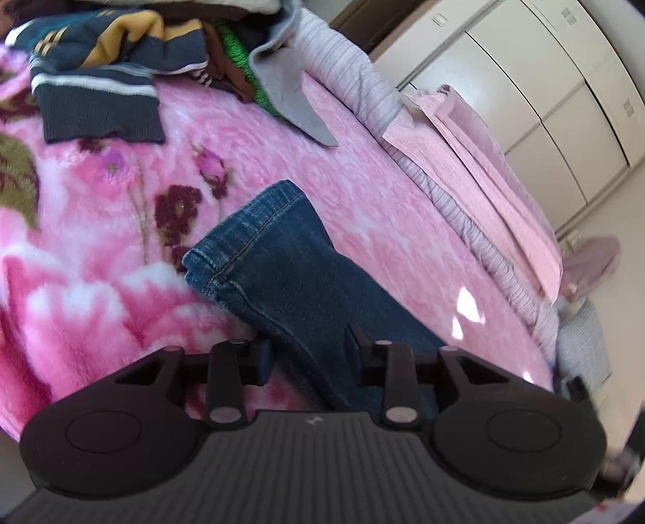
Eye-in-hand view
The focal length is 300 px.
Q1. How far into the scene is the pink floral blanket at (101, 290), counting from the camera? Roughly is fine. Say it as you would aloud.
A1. eleven centimetres

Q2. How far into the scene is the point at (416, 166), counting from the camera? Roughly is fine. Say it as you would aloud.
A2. seventy-three centimetres

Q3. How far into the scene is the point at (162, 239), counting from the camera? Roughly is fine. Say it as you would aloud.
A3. fifteen centimetres

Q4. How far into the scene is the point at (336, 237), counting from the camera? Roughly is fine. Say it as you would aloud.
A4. twenty-nine centimetres

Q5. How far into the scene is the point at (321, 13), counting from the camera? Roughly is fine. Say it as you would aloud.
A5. two hundred forty-eight centimetres

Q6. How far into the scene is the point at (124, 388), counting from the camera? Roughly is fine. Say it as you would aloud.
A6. six centimetres

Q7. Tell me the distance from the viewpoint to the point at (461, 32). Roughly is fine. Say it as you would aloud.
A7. one hundred sixty centimetres

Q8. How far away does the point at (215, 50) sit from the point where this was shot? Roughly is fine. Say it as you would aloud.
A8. twenty-five centimetres

